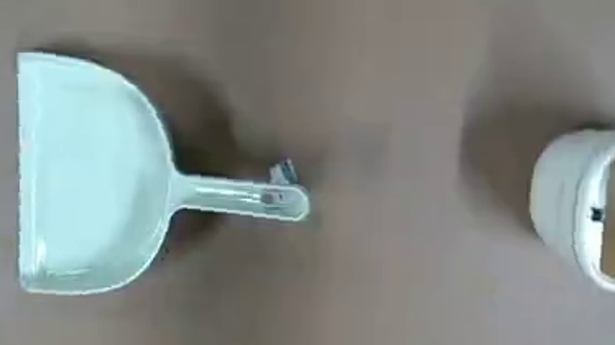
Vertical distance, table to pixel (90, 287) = 0.024 meters.
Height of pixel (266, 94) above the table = 0.000 meters.
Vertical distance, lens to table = 0.622 meters.
